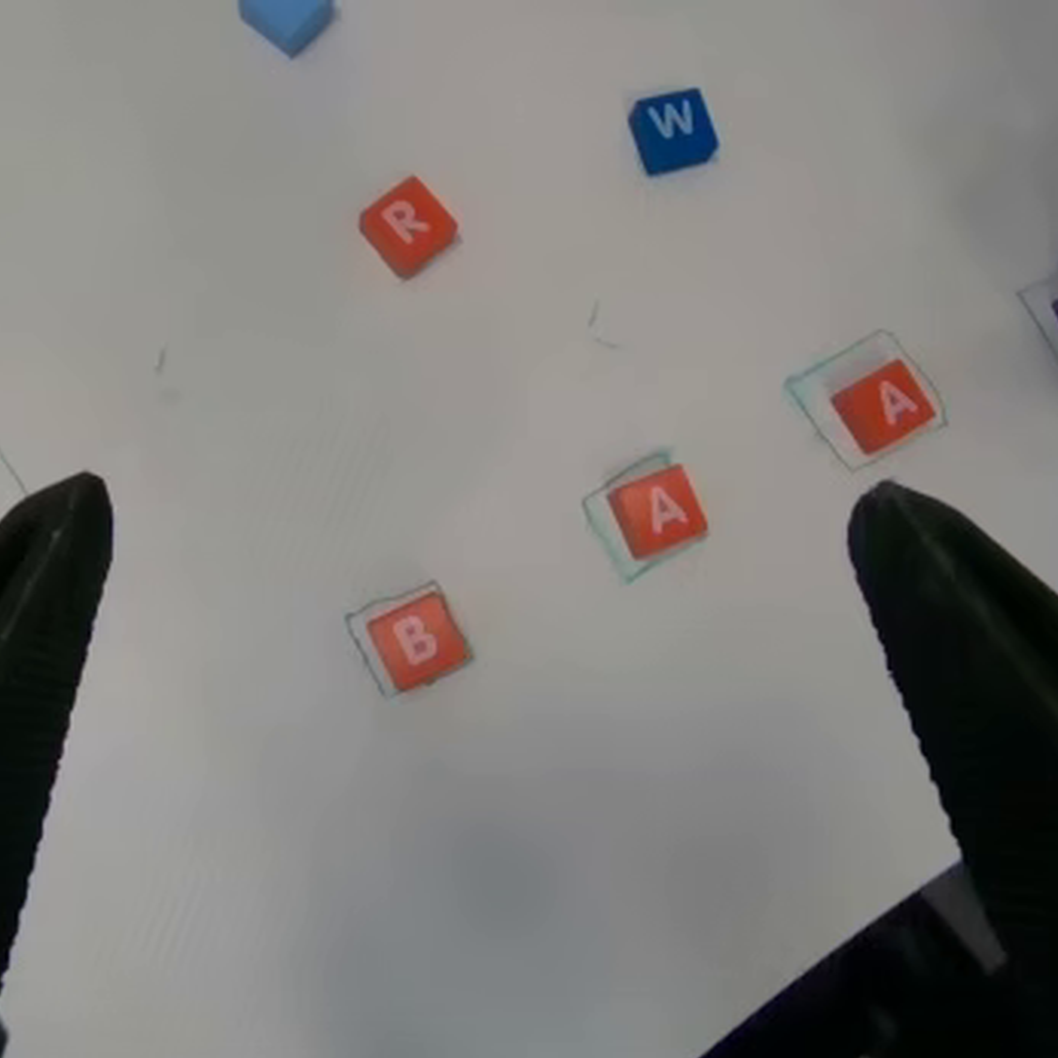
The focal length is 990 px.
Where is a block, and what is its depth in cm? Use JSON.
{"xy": [675, 138], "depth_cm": 42.8}
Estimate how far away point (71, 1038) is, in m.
0.36
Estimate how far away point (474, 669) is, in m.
0.40
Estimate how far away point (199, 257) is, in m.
0.42
